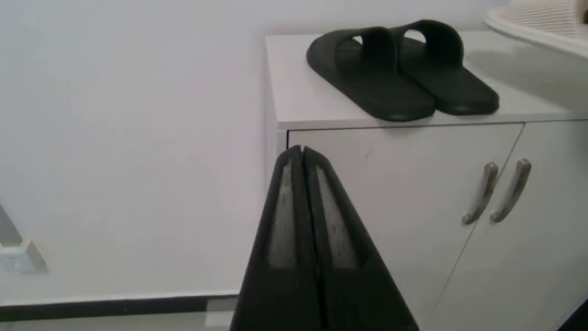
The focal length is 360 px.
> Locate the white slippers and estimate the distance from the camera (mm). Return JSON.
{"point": null, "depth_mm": null}
> Can you see the black slippers? Return JSON.
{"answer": true}
